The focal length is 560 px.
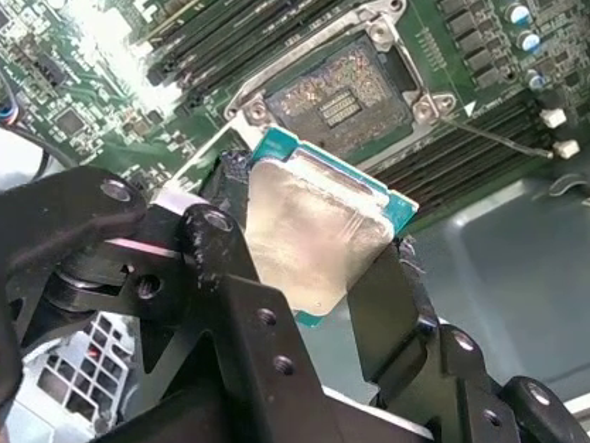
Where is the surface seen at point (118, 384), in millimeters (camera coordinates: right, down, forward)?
(-113, 104, 349)

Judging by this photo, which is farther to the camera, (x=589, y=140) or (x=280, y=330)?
(x=589, y=140)

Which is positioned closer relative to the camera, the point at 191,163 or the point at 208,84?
the point at 208,84

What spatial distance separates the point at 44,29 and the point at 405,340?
23.7cm

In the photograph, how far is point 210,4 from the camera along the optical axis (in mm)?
263

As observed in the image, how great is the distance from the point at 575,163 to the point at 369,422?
0.265 metres

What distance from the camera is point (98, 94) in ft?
0.943

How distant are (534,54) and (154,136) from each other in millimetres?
195

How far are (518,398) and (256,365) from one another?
61mm

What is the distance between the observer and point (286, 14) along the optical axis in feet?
0.879

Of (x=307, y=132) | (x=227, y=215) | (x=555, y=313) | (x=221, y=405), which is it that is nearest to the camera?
(x=221, y=405)

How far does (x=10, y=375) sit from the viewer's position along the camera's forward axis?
0.060m

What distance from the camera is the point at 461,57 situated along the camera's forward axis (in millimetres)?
281

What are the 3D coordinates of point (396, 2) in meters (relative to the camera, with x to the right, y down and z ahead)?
(0.047, -0.101, 0.268)

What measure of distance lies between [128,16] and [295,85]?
0.086 m

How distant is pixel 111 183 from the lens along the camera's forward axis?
0.104 meters

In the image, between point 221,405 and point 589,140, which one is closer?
point 221,405

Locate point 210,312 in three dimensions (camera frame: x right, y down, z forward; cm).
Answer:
(-1.3, 1.4, 8.8)

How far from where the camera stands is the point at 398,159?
30.9cm

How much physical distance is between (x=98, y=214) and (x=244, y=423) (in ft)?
0.149

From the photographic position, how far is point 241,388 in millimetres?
72

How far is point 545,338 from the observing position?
0.771 feet

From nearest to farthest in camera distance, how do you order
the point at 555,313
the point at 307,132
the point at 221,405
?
the point at 221,405 < the point at 555,313 < the point at 307,132
